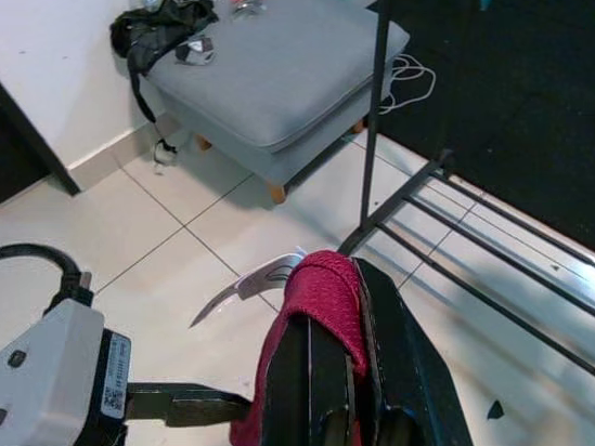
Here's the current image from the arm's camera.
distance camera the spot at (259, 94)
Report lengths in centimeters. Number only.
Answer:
92.0
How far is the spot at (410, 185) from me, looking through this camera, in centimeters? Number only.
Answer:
102.1
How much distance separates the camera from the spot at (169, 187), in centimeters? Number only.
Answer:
124.8
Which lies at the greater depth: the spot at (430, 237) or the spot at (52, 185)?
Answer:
spot at (52, 185)
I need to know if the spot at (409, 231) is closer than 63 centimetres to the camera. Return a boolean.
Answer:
False
